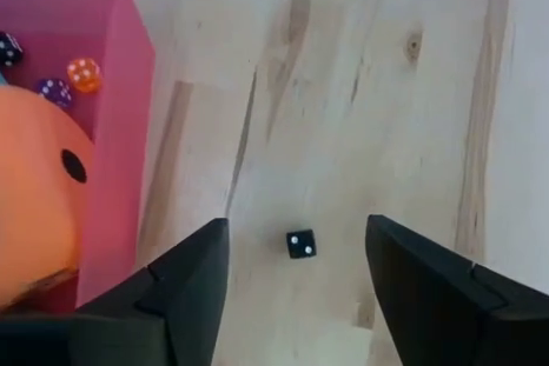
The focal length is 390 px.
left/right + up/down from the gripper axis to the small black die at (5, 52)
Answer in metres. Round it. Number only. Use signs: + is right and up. -0.16, 0.05
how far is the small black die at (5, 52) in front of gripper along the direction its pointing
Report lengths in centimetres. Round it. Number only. 13
